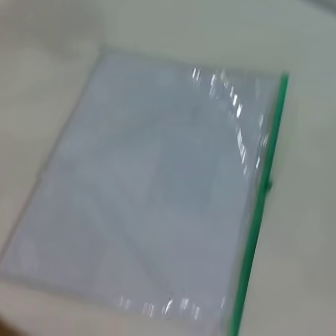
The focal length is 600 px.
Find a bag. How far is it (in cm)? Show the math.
Location: (155, 188)
Opposite edges: (45, 163), (261, 208)
Apparent size = √((261 − 45)² + (208 − 163)²) = 221 px
True size ≈ 23.7 cm
Depth = focal length × true size / apparent size = 600 × 23.7 / 221 = 64.3 cm
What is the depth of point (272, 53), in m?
0.773
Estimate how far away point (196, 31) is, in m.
0.788
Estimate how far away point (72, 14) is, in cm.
78.0
